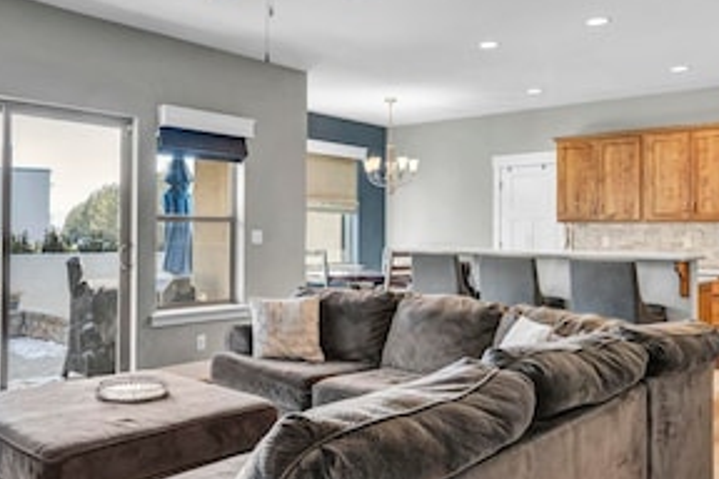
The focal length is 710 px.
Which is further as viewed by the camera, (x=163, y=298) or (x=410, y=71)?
(x=410, y=71)

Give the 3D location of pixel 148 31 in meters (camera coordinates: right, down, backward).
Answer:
(-1.55, -1.52, -5.04)

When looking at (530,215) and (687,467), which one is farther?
(530,215)

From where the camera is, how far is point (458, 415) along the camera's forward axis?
147 centimetres

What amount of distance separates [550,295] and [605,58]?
2539mm

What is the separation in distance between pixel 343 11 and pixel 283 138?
1.67 meters

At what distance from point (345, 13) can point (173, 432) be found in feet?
10.4

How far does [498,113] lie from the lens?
8.60 meters

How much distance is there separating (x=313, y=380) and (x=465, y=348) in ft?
2.67

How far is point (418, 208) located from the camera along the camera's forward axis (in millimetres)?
9343

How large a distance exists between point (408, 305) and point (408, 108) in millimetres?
4626

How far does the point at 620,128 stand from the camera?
7.76m

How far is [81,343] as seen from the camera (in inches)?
190

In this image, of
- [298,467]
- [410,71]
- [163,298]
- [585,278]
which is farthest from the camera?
[410,71]

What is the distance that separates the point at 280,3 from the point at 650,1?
7.63 feet

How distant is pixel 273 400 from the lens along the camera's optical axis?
147 inches

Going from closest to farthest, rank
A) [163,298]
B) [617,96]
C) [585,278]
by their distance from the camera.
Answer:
[585,278]
[163,298]
[617,96]

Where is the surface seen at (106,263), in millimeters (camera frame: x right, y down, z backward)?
(-1825, 168, -4930)

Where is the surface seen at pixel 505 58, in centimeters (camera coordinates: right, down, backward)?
(119, -151, -603)

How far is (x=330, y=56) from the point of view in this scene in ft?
19.4

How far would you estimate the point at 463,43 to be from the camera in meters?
5.56

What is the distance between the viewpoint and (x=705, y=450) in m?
2.99

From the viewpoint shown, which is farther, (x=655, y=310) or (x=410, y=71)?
(x=410, y=71)
